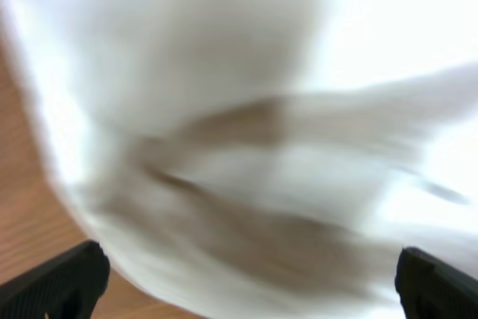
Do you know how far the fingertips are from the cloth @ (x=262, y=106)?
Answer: 10 cm in a straight line.
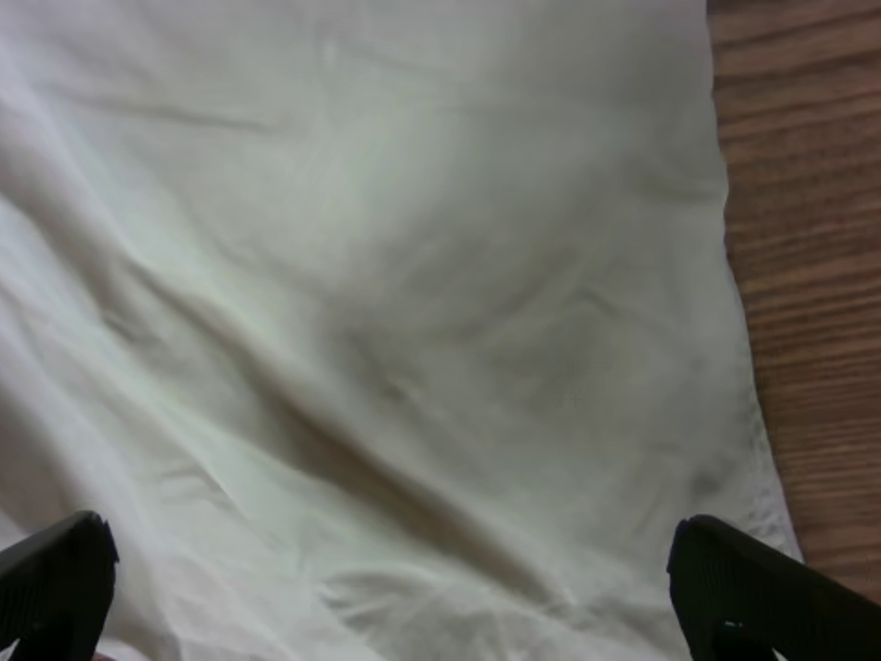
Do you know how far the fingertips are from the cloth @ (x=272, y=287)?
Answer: 11 cm in a straight line.
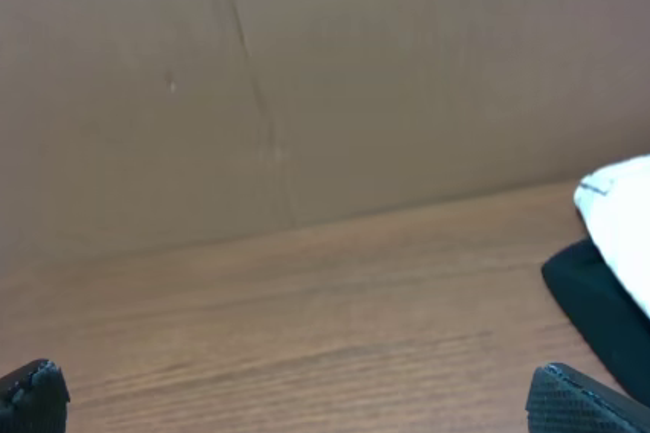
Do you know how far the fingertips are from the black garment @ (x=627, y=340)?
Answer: 33 cm in a straight line.
